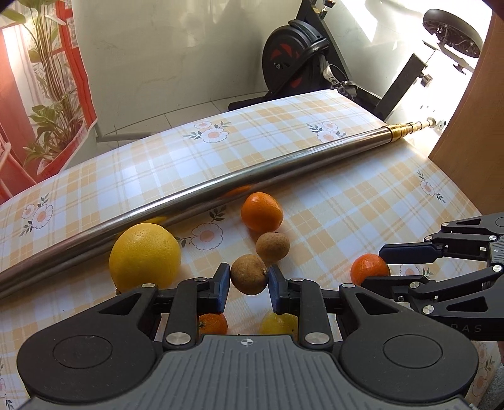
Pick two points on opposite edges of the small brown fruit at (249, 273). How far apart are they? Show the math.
Physical size: about 2.5 cm
Edges: (249, 254), (249, 295)
Apparent size = 295 - 254 = 41 px
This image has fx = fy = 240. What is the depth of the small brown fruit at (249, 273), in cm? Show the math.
Distance from the camera = focal length * physical size / apparent size = 240 * 2.5 / 41 = 14.6 cm
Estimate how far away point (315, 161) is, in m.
0.27
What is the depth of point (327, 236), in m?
0.23
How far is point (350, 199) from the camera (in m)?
0.26
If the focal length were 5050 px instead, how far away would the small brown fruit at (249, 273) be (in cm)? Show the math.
Distance from the camera = focal length * physical size / apparent size = 5050 * 2.5 / 41 = 307.9 cm
